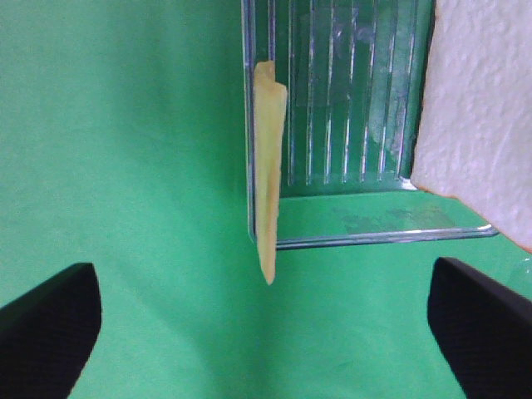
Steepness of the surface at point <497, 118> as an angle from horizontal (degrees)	83 deg
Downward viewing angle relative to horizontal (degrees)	67 deg
